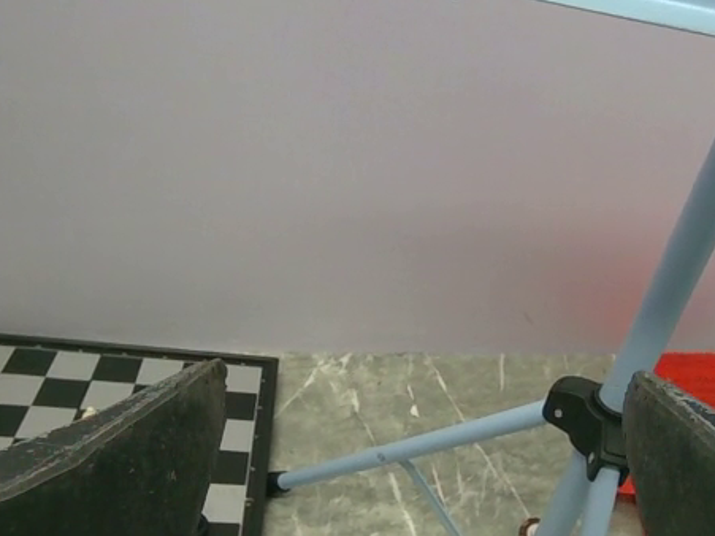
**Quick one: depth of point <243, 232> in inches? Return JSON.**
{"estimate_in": 25.5}

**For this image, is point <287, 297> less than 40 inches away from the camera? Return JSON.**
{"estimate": true}

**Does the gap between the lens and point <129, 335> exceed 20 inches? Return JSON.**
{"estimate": true}

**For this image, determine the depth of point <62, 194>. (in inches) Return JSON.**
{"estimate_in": 24.1}

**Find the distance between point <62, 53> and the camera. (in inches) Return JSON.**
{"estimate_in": 21.8}

